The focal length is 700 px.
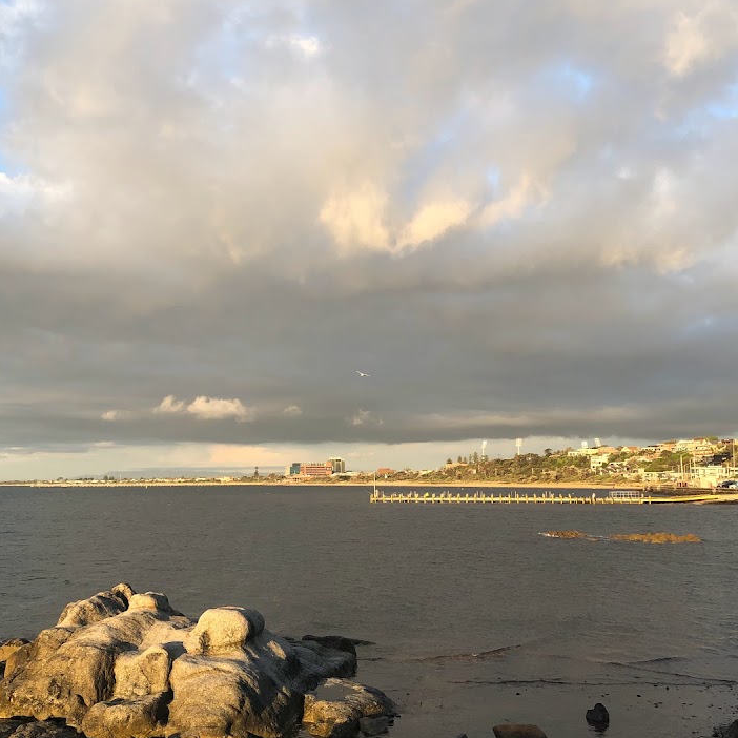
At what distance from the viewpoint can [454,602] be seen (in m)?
47.0

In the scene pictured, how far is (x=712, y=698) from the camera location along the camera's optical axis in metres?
26.2

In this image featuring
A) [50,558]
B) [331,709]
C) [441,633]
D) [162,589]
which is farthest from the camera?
[50,558]

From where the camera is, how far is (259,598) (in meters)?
49.1

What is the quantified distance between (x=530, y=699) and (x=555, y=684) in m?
2.51

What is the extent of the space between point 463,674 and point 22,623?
2698 centimetres

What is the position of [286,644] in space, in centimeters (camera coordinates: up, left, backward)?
(-1088, 325, -2714)

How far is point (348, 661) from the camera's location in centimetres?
3022

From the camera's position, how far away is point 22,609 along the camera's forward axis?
45.4 m

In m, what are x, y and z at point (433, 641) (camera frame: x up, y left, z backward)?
(-14.23, -3.35, -36.09)

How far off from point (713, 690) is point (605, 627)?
12503 mm

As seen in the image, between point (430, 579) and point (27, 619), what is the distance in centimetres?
3041

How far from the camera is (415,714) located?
24618mm

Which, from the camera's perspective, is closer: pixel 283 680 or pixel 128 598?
pixel 283 680

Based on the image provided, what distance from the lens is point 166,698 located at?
21946 mm

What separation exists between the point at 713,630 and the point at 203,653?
28.9 metres

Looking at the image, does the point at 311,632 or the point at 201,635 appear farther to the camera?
the point at 311,632

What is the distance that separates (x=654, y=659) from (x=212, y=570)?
42.5 m

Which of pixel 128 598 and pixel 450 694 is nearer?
pixel 450 694

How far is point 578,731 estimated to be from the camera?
22883 mm

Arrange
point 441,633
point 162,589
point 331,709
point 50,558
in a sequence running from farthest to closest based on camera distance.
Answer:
point 50,558 > point 162,589 > point 441,633 > point 331,709

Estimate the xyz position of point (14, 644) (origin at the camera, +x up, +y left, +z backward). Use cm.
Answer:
(-1253, 1605, -3094)

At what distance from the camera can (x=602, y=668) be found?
30.8 metres
